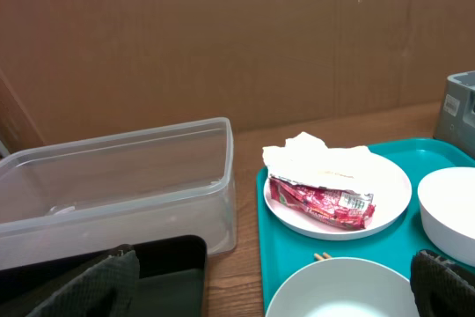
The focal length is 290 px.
Operator: Seen from the camera, would moving rightward make the gripper's sideways miss of the red wrapper worse?
A) no
B) yes
Robot: A) no
Operator: Which gripper side, right or left, should face away from the red wrapper for a sideways push, as the camera sees it?
A) left
B) right
Robot: A) left
